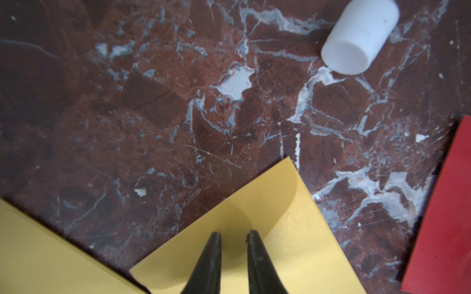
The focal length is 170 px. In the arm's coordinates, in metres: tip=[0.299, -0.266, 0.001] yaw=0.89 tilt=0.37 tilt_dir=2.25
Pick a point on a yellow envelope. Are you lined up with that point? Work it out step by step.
Yellow envelope: at (268, 229)
Spot straight below the gripper: (234, 236)
Offset right in the image ≈ 0.020 m
Offset up in the image ≈ 0.004 m
Image right, in the arm's axes = (cos(yaw), sin(yaw)) = (cos(0.89), sin(0.89)) = (0.629, 0.777)
Image up, in the arm's axes = (-sin(yaw), cos(yaw)) = (-0.777, 0.629)
Move = offset right * image right + offset up * image up = 0.020 * (0.629, 0.777) + 0.004 * (-0.777, 0.629) = (0.009, 0.018) m
Target = tip + move = (0.299, -0.266) + (0.009, 0.018) = (0.308, -0.248) m
Length of the move = sqrt(0.009^2 + 0.018^2) = 0.02012 m
Lined up (within 0.02 m)? 0.02012 >= 0.02, so no
